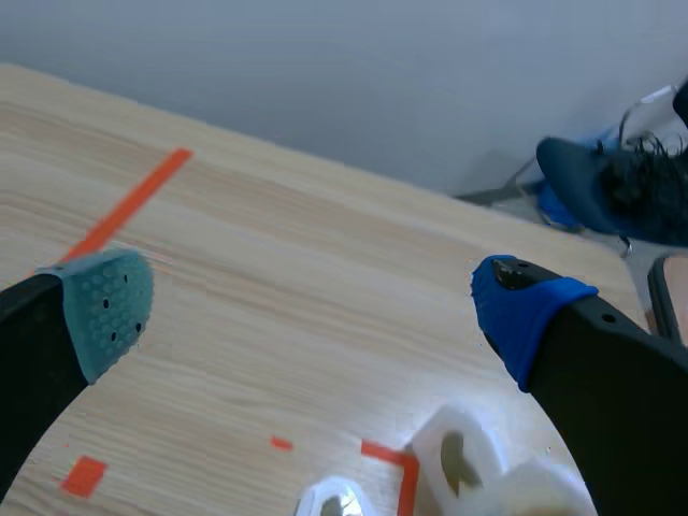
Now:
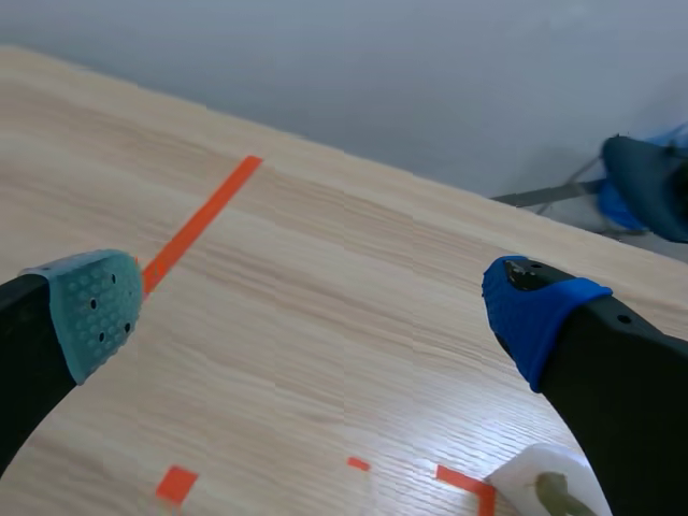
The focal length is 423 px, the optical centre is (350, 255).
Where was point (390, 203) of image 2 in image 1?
[321, 193]
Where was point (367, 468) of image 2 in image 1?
[289, 447]
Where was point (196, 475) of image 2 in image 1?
[105, 465]
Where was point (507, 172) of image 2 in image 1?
[452, 174]
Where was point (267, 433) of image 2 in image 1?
[186, 418]
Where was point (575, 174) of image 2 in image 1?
[515, 175]
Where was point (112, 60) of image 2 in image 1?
[38, 57]
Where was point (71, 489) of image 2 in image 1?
out of view
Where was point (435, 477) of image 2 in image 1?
[359, 451]
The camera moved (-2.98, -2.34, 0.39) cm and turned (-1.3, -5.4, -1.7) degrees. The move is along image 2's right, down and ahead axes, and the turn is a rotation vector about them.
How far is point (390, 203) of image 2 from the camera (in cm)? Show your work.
In image 1: (321, 193)
Lens distortion: small
Without the rotation = (321, 193) rotated by (1.3, 5.4, 1.7) degrees = (363, 183)
Parallax in x = 363 - 390 = -27 px
Pixels from centre = 363 - 350 = 13 px
Depth = (focal length * move right - pixels from centre * move ahead) / parallax = (423 * (-2.98) - 13 * 0.39) / (-27) = (-1260.54 - 5.07) / (-27) = -1265.61 / (-27) = 46.9 cm
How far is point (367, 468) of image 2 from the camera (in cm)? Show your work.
In image 1: (289, 447)
Lens distortion: small
Without the rotation = (289, 447) rotated by (1.3, 5.4, 1.7) degrees = (324, 433)
Parallax in x = 324 - 367 = -43 px
Pixels from centre = 324 - 350 = -26 px
Depth = (focal length * move right - pixels from centre * move ahead) / parallax = (423 * (-2.98) - (-26) * 0.39) / (-43) = (-1260.54 - (-10.14)) / (-43) = -1250.4 / (-43) = 29.1 cm
